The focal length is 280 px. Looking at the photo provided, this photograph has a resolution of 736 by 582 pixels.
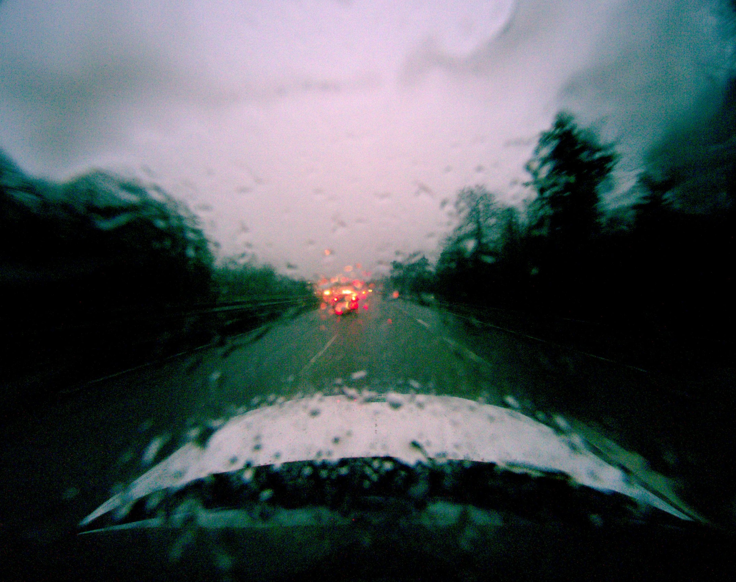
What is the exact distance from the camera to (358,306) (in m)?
16.4

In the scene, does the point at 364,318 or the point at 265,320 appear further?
the point at 364,318

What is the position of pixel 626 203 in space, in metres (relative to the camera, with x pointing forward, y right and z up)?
(11.92, 10.99, 3.65)

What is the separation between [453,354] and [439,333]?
10.6 feet

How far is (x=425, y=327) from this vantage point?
11.5 metres

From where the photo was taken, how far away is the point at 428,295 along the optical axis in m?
30.7

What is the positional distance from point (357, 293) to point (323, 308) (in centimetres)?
220

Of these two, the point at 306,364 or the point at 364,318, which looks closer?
the point at 306,364

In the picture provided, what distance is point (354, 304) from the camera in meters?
16.5

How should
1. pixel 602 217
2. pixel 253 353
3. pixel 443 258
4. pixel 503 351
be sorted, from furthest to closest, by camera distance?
pixel 443 258, pixel 602 217, pixel 503 351, pixel 253 353

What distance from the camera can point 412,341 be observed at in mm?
8264

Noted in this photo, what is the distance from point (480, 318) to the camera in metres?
16.0

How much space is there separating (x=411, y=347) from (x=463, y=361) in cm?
162

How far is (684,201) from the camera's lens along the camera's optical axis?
11.9 meters

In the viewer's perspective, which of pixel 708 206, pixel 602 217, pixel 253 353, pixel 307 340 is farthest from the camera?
pixel 602 217

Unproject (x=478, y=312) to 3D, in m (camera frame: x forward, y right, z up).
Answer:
(20.36, 7.82, -1.65)

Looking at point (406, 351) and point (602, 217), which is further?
point (602, 217)

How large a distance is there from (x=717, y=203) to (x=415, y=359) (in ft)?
42.8

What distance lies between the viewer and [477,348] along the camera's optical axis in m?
7.31

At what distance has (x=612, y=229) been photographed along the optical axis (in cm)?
1272

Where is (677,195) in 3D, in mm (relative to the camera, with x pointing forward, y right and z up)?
(10972, 12123, 3668)

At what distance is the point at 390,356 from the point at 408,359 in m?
0.43

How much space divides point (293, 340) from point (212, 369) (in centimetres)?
308
